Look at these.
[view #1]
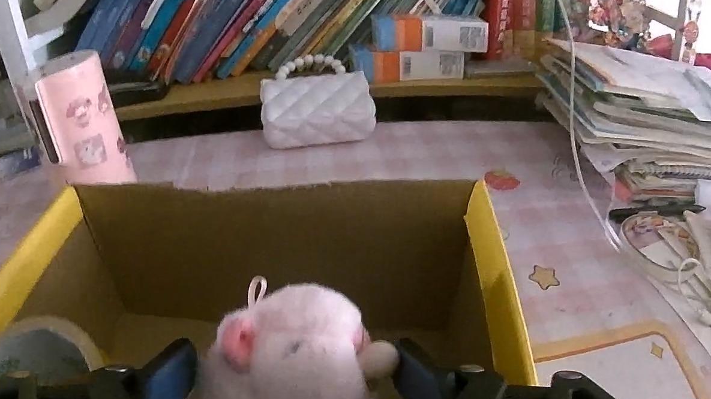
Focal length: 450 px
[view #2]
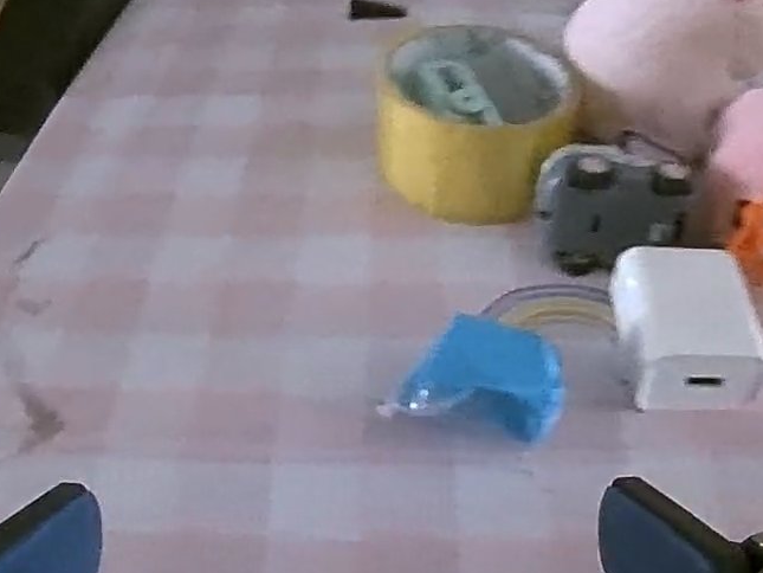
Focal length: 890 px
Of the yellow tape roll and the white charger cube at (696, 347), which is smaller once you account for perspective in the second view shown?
white charger cube
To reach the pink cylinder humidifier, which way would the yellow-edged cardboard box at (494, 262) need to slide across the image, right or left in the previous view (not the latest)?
left
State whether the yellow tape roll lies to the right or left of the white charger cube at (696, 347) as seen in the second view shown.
left
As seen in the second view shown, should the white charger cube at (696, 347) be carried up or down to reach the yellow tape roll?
up
